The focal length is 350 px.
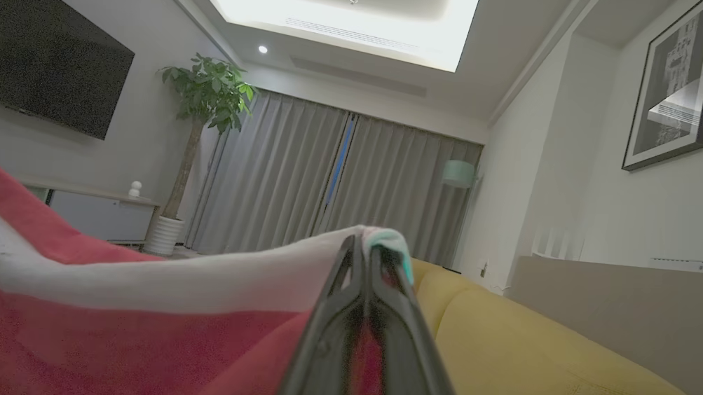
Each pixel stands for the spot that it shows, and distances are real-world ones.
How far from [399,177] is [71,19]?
9.659 feet

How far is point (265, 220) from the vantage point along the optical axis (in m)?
3.956

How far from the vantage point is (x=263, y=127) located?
4126mm

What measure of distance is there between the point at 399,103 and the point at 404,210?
1.193 meters

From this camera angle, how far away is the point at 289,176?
4003 millimetres

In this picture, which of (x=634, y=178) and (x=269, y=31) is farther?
(x=269, y=31)

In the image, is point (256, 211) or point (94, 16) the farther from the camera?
point (256, 211)

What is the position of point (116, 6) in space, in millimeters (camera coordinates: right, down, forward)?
(-1716, -1397, 2601)

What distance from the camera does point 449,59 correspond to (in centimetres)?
286.0

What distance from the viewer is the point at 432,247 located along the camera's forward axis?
3.683 m

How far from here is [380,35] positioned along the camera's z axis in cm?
288.2

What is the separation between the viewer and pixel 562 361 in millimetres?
577

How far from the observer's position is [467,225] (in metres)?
3.339

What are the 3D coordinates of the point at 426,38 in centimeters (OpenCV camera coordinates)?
(58.1, -123.3, 272.1)

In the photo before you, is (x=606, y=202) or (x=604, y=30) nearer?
(x=606, y=202)

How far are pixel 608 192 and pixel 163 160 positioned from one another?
3.549m

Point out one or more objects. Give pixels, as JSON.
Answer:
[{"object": "garment", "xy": [90, 343]}]

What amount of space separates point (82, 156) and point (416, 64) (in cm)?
272.7
